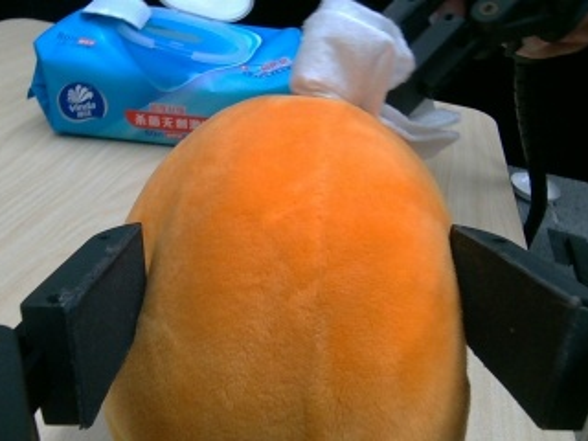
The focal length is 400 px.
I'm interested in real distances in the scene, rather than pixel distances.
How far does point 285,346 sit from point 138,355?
0.031 m

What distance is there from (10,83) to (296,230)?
0.403 metres

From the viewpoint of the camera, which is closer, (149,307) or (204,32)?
(149,307)

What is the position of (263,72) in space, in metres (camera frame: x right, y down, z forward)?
(-0.022, -0.105, 0.282)

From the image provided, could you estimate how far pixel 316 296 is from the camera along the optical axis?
7.2cm

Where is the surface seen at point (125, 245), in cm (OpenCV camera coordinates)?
(-3.3, 0.5, 7.6)

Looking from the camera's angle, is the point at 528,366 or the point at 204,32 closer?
the point at 528,366

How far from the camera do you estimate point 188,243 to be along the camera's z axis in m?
0.077

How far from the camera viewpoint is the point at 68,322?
5.7 cm

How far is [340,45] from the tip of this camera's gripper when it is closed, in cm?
6.2

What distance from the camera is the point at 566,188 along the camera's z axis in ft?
5.330

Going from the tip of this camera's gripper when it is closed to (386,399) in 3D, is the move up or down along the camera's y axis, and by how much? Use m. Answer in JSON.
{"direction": "down", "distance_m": 0.022}

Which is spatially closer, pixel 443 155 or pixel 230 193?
pixel 230 193

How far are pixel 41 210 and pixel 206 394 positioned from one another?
0.211 m

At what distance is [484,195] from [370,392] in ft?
0.890

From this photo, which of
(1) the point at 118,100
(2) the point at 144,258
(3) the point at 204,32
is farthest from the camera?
(3) the point at 204,32

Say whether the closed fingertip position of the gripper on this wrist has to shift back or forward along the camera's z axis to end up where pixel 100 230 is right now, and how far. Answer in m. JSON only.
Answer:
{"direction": "forward", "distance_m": 0.107}

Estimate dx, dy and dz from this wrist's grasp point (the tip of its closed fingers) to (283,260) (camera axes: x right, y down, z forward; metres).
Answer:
(-0.001, 0.000, -0.040)

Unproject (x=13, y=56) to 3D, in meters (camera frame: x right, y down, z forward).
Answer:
(-0.297, -0.175, 0.396)

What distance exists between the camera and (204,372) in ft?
0.233

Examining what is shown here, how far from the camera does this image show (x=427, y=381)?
0.072m

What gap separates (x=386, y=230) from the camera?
7.9cm

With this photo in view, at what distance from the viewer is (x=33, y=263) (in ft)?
0.646

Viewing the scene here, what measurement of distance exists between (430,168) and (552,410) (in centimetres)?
27.4

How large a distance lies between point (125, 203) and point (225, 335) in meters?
0.197

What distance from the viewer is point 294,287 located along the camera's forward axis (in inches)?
2.86

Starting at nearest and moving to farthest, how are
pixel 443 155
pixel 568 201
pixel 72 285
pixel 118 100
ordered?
pixel 72 285 → pixel 118 100 → pixel 443 155 → pixel 568 201
